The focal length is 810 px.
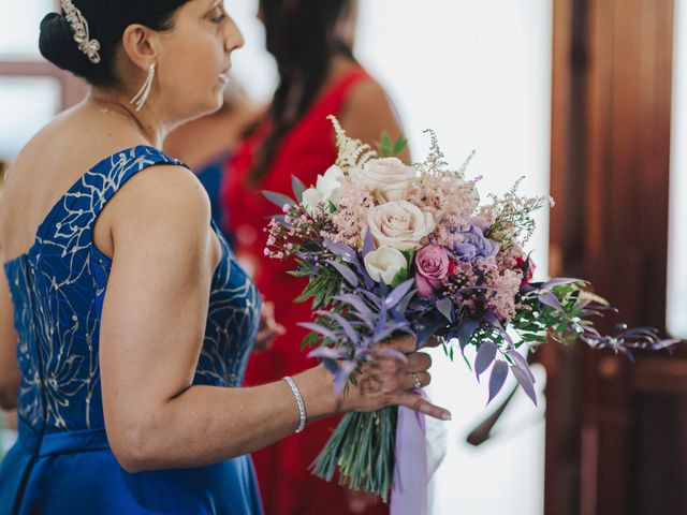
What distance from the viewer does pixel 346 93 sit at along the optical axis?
8.30ft

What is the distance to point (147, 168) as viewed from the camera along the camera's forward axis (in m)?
1.21

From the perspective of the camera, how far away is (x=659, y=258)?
8.15 ft

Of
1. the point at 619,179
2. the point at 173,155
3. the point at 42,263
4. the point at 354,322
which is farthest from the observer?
the point at 173,155

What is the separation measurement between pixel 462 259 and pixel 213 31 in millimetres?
587

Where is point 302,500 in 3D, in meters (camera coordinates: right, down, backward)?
(-0.12, 0.72, -2.40)

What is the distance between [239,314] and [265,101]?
1.51 metres

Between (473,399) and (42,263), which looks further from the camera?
(473,399)

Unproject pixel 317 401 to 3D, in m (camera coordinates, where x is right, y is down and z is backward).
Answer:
(-0.04, 0.22, -1.22)

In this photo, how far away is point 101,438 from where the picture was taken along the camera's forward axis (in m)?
1.32

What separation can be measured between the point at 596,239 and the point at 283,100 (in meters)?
1.11

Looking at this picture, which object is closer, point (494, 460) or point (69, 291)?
point (69, 291)

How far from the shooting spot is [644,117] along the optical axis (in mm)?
2479

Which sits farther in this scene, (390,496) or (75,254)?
(390,496)

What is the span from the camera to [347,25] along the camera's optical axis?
2680mm

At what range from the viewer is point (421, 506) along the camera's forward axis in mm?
1355

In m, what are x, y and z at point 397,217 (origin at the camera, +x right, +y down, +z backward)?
(0.08, -0.06, -1.18)

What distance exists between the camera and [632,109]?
249 centimetres

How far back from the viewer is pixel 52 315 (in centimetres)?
131

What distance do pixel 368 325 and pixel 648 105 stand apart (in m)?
1.77

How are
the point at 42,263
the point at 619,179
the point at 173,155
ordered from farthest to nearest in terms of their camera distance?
the point at 173,155 > the point at 619,179 > the point at 42,263

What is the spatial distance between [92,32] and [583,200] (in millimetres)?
1678

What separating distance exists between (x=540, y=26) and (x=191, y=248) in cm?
183
